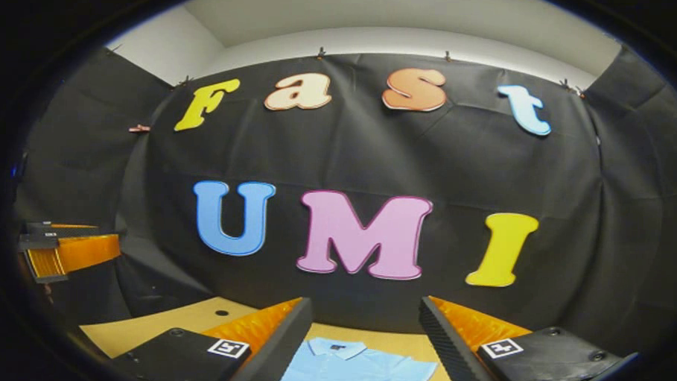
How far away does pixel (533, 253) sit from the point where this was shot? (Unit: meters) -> 0.498 meters from the camera.
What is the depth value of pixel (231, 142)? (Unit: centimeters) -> 77.0 centimeters from the camera.
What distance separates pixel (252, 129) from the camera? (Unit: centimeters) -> Its depth is about 75.1 centimeters.
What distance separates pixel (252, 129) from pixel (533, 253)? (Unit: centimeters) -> Around 110.3 centimeters, point to point.
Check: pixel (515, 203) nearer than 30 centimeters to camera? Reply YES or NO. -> NO
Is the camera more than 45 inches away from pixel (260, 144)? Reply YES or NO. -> NO
